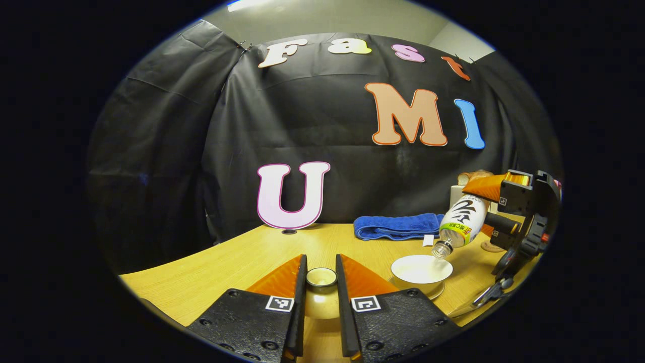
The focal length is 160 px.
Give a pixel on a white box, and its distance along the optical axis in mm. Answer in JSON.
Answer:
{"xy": [459, 194], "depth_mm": 486}

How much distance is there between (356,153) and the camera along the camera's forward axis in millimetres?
626

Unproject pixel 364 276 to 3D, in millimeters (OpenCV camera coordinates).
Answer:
(28, 70, 90)

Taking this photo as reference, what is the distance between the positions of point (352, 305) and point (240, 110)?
88.9 cm

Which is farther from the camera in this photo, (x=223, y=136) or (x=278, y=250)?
(x=223, y=136)

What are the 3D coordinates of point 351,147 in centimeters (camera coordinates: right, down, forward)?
(11.3, -17.0, 62.8)

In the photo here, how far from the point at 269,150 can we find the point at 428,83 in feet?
2.870

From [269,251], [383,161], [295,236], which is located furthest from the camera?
[383,161]

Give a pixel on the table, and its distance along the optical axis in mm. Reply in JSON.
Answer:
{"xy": [227, 262], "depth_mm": 267}

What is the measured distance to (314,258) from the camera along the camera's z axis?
13.27 inches

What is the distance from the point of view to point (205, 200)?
614 mm

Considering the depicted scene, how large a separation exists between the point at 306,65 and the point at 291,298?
94.8 centimetres

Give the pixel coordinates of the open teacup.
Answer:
(422, 268)

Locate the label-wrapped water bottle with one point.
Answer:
(462,220)

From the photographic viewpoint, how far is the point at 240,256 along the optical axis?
30.8 cm

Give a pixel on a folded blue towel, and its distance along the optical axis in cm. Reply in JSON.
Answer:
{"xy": [400, 226], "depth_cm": 46.9}

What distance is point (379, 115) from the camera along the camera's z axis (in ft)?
1.899

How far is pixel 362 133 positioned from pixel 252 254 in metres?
0.606

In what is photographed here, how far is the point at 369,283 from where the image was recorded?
0.260ft

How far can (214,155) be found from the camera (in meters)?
0.625

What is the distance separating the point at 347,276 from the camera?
0.301 ft

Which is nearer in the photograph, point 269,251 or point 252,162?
point 269,251

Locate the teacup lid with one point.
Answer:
(321,304)
